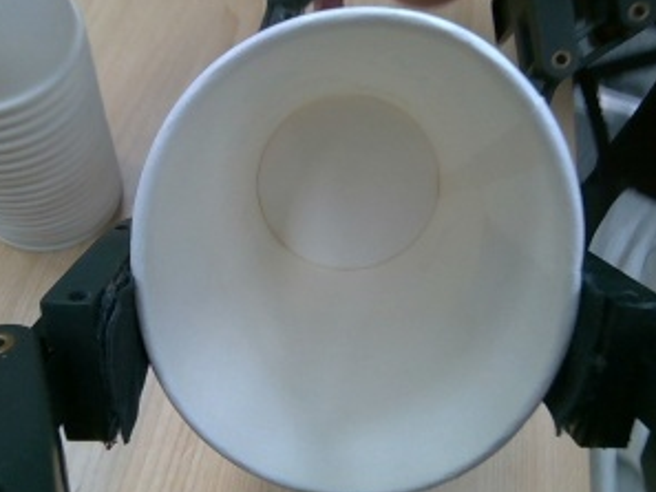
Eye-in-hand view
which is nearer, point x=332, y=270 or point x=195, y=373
Point x=195, y=373.
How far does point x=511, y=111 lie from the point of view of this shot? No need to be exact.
8 cm.
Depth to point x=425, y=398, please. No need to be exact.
9 cm.
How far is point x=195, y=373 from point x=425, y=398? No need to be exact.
4 cm.
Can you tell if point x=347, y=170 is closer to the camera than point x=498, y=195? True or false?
False.
